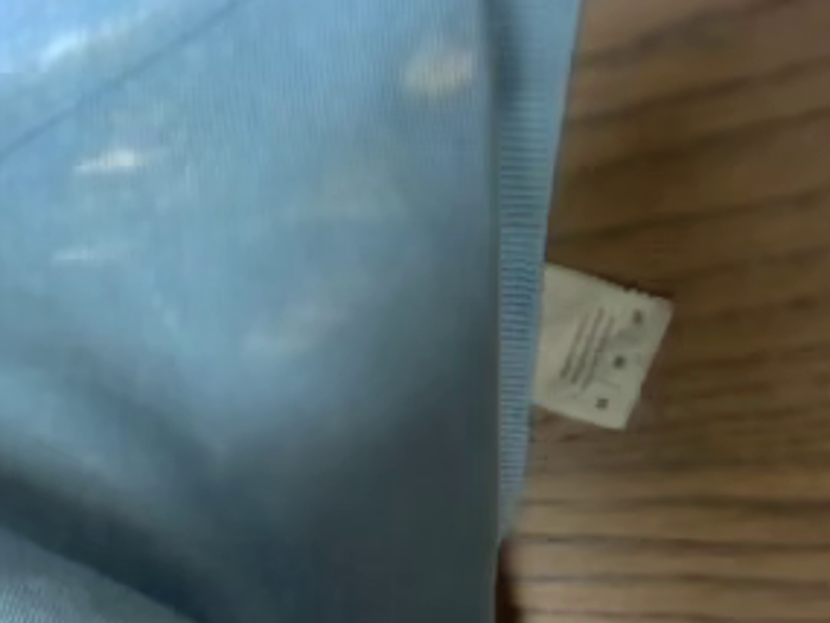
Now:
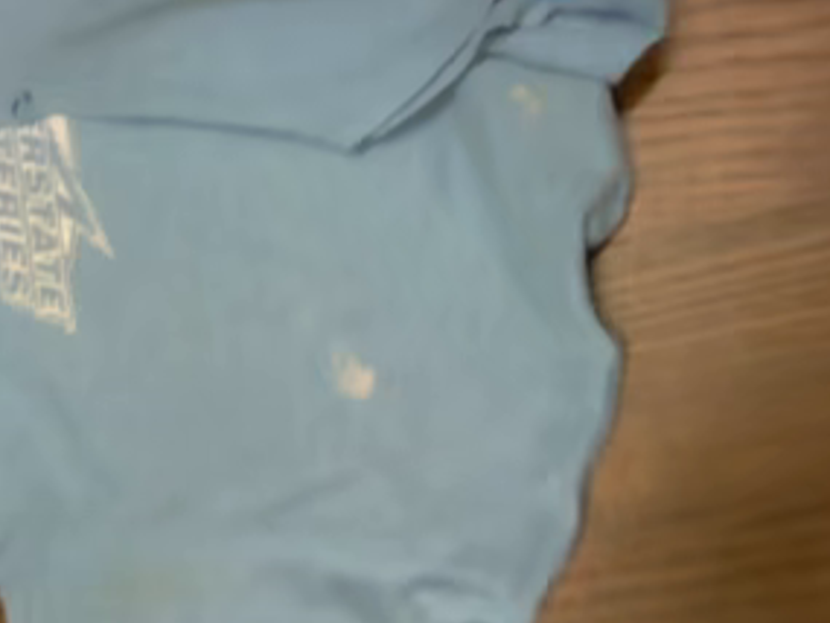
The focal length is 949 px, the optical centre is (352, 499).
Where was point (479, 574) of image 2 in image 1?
out of view
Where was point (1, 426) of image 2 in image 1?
out of view
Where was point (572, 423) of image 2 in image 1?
out of view
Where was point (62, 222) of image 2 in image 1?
out of view
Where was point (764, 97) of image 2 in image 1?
out of view
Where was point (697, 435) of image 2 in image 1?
out of view
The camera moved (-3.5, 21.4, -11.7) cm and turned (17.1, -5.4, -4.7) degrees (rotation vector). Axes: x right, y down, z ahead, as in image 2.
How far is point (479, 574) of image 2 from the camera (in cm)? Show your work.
In image 1: out of view, so can't triangulate
Depth by eye ≈ 33.7 cm
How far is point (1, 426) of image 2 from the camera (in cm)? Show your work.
In image 1: out of view, so can't triangulate
Depth by eye ≈ 39.3 cm
